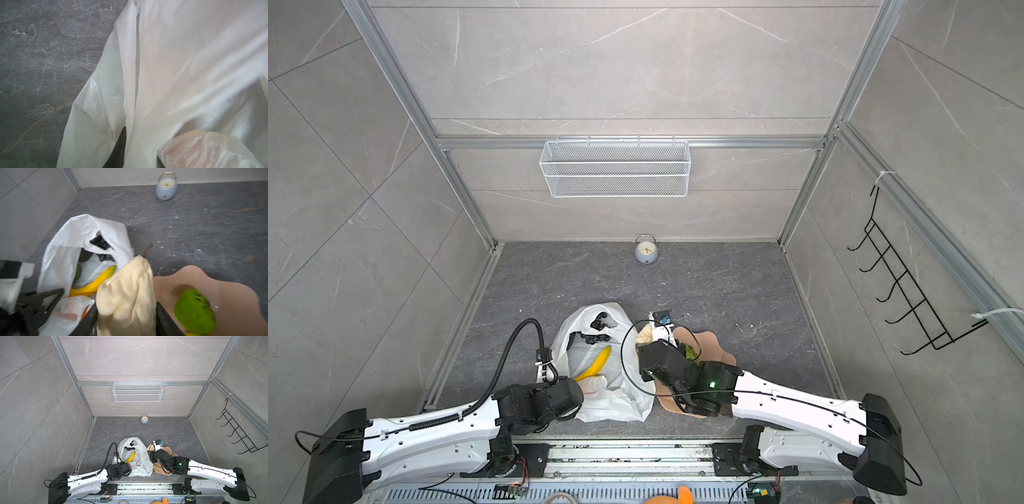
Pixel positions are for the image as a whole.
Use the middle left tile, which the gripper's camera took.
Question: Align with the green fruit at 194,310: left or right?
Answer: Going by the photo, right.

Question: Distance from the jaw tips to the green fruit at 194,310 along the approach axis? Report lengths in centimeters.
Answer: 4.5 cm in the pointing direction.

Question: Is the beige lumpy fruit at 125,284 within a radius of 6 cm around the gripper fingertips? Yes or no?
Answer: yes

